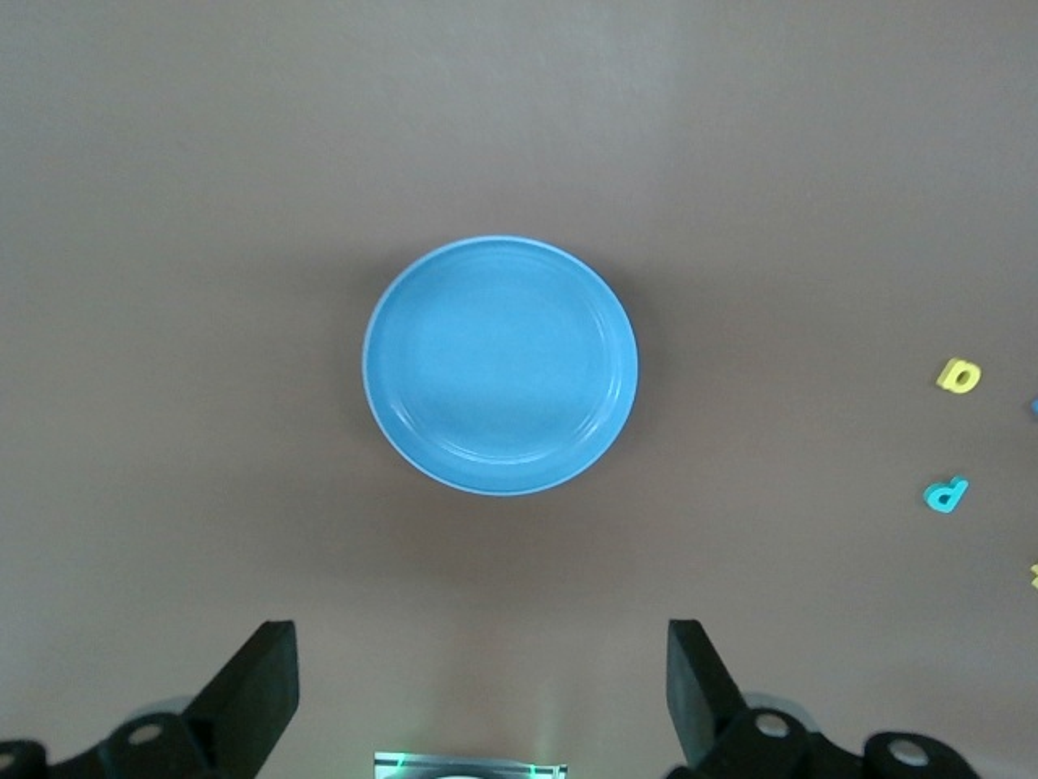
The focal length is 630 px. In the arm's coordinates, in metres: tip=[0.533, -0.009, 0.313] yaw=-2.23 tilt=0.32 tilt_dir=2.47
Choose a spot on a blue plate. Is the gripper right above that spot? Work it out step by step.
Blue plate: pixel (503, 352)
Where the gripper would land: (509, 309)
Error right in the picture ~ -0.005 m
Error up in the picture ~ -0.032 m
Picture right, in the arm's axes = (cos(yaw), sin(yaw)) = (cos(-2.23), sin(-2.23)) = (-0.612, -0.790)
Picture up, in the arm's axes = (-sin(yaw), cos(yaw)) = (0.790, -0.612)
Move = error right * picture right + error up * picture up = -0.005 * (-0.612, -0.790) + (-0.032) * (0.790, -0.612) = (-0.022, 0.024) m
New position = tip + move = (0.533, -0.009) + (-0.022, 0.024) = (0.511, 0.015) m
Distance to move = sqrt((-0.022)**2 + 0.024**2) = 0.033 m
Lined up (within 0.02 m)? 0.033 >= 0.02, so no
